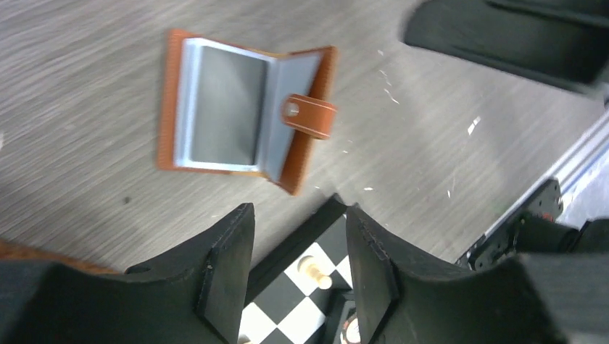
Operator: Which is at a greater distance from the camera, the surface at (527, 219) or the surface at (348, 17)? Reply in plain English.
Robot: My answer is the surface at (527, 219).
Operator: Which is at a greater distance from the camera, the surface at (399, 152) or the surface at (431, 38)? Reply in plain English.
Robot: My answer is the surface at (399, 152).
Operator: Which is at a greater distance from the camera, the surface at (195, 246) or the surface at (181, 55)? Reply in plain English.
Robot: My answer is the surface at (181, 55).
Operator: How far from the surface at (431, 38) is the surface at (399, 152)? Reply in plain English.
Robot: Best guess: 0.208 meters.
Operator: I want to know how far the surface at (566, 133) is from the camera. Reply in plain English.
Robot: About 0.481 meters.
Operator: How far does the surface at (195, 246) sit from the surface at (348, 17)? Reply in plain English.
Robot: Somewhere around 0.265 meters.
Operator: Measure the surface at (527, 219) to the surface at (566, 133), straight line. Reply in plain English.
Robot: It's about 0.159 meters.
